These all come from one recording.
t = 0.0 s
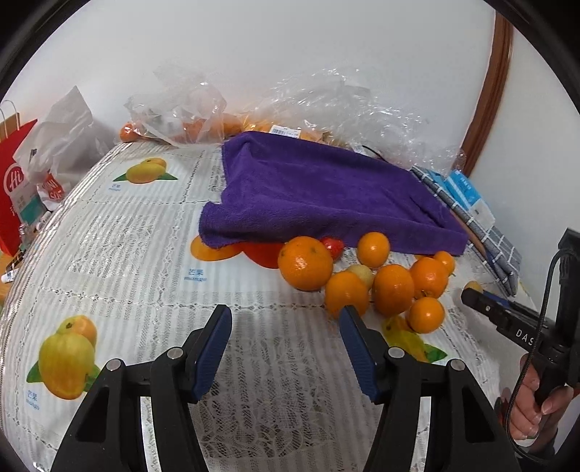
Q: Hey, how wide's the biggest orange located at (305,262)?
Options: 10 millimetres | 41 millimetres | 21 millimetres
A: 41 millimetres
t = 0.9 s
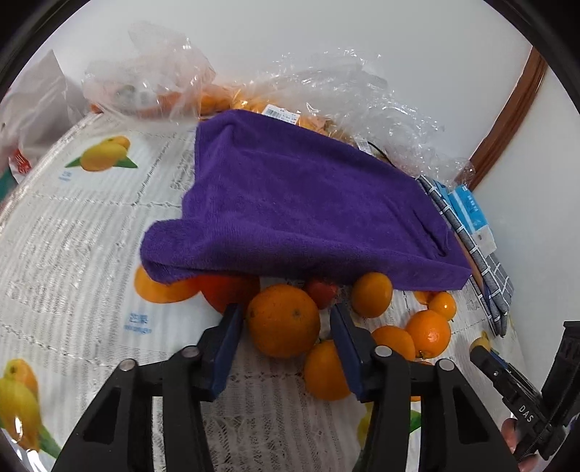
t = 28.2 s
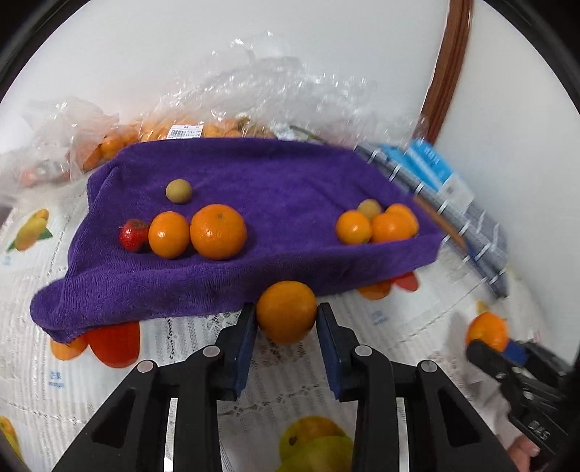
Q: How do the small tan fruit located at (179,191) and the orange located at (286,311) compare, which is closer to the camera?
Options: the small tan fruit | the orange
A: the orange
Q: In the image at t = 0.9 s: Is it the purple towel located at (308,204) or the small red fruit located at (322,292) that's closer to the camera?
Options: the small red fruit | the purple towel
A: the small red fruit
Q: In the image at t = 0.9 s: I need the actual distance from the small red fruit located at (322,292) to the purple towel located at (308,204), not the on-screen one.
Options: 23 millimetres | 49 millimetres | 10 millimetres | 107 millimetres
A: 107 millimetres
